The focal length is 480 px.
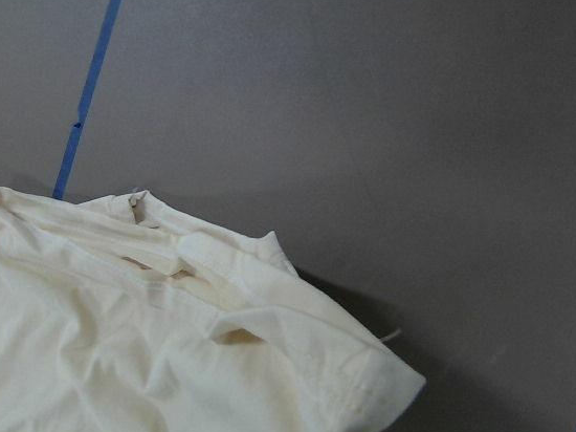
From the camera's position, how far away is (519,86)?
281mm

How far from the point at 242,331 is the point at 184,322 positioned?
4.5 cm

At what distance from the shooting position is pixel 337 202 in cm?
31.1

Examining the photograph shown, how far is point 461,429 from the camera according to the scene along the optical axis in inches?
11.29

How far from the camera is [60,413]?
0.356 m

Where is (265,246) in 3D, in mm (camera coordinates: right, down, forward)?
(-14, 20, 305)

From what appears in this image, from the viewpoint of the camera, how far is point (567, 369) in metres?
0.270

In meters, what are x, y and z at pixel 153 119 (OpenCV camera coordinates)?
(-0.099, -0.071, 0.356)

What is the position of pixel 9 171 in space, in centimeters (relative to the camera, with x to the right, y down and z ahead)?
(-23.1, -3.7, 39.8)

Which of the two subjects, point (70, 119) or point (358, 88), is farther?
point (70, 119)

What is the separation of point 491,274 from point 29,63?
0.381 m

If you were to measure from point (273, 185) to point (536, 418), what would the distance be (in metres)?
0.208

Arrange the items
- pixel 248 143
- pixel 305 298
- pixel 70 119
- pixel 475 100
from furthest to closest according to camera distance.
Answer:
pixel 70 119 > pixel 248 143 > pixel 475 100 > pixel 305 298

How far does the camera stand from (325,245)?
1.028ft

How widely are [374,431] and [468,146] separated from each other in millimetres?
174

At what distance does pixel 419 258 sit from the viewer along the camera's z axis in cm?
29.5

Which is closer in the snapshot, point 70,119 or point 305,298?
point 305,298

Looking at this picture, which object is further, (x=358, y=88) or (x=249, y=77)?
(x=249, y=77)

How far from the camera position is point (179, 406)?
317mm

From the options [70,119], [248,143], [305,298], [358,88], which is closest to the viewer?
[305,298]

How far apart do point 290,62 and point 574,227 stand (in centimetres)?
19.7

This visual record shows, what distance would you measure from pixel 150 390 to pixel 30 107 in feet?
0.809

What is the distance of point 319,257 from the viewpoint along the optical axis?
12.37 inches
